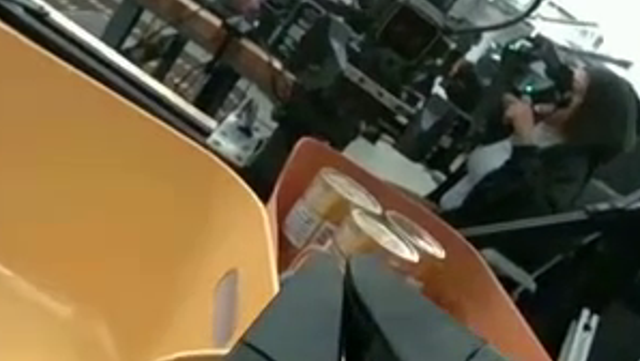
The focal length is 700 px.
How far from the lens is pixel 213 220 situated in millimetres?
385

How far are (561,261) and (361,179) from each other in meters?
0.319

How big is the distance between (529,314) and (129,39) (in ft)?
4.796

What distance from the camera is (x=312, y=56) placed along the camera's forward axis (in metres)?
0.583

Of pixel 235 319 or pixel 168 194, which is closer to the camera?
pixel 235 319

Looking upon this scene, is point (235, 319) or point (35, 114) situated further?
point (35, 114)

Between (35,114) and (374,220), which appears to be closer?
(35,114)

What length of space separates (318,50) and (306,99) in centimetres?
16.7

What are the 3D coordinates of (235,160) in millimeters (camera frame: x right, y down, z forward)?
(-100, -24, 806)

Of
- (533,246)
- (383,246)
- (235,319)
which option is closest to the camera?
(235,319)

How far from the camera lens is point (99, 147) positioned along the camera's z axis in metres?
0.375

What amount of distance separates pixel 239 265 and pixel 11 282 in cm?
13.5

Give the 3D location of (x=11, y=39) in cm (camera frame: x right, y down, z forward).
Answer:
(-16.0, -7.3, 35.1)

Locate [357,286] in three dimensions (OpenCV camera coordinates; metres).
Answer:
(0.005, 0.014, 0.092)

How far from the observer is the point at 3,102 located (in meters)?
0.358

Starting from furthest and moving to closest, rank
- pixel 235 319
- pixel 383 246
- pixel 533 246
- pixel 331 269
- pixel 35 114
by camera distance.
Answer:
pixel 533 246 > pixel 383 246 > pixel 35 114 > pixel 235 319 > pixel 331 269

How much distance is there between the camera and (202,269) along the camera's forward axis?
1.237ft

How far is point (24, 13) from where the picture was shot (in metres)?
0.789

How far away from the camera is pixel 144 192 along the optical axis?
385 millimetres

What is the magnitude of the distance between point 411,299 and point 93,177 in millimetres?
321

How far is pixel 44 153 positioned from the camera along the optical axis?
370 mm

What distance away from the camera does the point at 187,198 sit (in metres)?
0.387

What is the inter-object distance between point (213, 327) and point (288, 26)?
1.079ft
